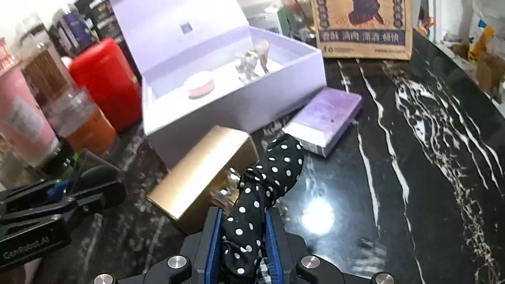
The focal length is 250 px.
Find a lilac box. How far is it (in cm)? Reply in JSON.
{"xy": [318, 126], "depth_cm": 23.6}
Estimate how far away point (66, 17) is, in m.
0.324
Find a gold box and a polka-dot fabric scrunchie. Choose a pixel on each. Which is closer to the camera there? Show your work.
Gold box: at (181, 194), depth ≈ 19.4 cm
Polka-dot fabric scrunchie: at (274, 175), depth ≈ 13.5 cm
Compare the depths: 13.5 < 19.4
Answer: polka-dot fabric scrunchie
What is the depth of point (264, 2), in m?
0.440
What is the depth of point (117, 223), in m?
0.243
